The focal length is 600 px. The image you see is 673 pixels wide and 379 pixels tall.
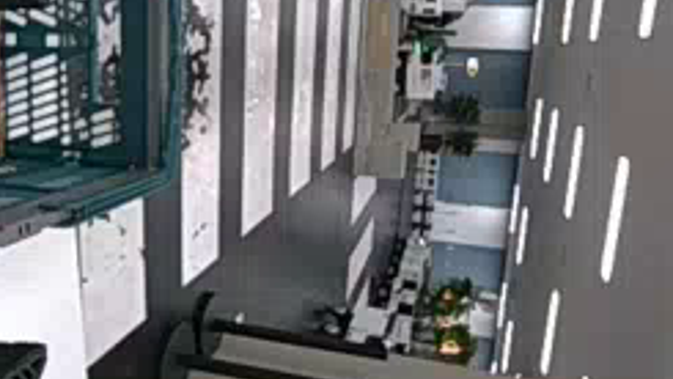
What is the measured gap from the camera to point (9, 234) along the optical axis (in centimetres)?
27.0

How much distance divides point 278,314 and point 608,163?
13.973ft

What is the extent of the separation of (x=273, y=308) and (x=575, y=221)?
5.22 m

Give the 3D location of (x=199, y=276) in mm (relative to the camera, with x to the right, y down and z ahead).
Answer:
(-651, 407, 2763)

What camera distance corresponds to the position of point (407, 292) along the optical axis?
1019.4 cm

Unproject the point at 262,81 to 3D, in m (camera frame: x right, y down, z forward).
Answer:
(-0.425, -0.613, 3.327)

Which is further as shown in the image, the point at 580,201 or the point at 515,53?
the point at 515,53

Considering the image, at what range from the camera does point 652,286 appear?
4941mm

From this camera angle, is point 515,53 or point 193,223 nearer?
point 193,223

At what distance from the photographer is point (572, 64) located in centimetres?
915.7

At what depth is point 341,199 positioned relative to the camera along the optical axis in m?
6.21

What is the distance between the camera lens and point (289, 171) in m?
4.10

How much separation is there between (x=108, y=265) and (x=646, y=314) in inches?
176.17

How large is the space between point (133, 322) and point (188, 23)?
120.6cm

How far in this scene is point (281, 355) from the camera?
3126mm

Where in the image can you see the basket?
(160, 26)

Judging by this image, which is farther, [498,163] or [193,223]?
[498,163]

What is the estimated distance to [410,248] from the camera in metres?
12.87
